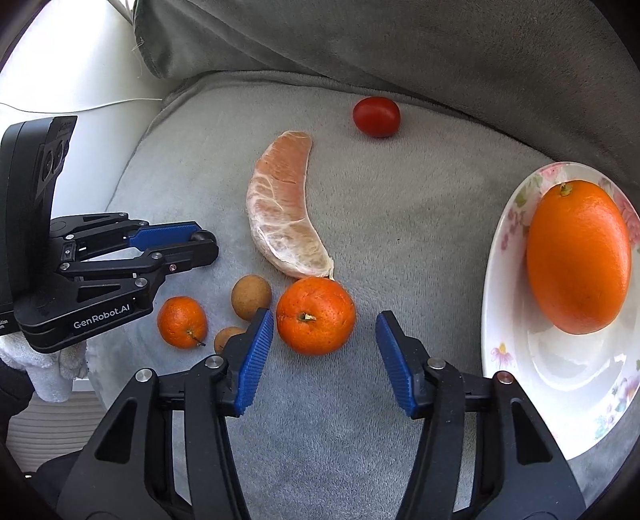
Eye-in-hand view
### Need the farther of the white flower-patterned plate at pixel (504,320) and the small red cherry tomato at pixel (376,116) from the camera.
Probably the small red cherry tomato.

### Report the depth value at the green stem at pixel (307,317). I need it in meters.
It's about 0.109 m away.

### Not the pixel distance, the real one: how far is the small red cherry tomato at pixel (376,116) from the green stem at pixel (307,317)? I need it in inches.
That's roughly 5.1 in.

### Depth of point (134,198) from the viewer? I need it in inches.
Roughly 9.3 in.

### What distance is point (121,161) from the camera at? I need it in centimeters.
Estimated at 26.6 cm.

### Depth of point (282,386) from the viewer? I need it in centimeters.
13.2 cm from the camera.

